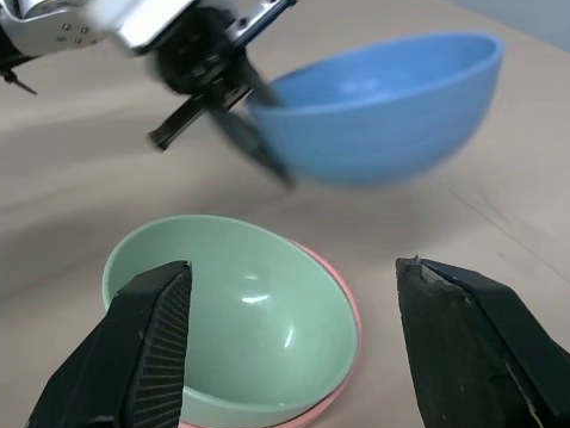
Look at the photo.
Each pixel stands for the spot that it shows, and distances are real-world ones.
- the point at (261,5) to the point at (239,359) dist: 200 mm
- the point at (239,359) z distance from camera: 273 mm
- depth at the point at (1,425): 247 mm
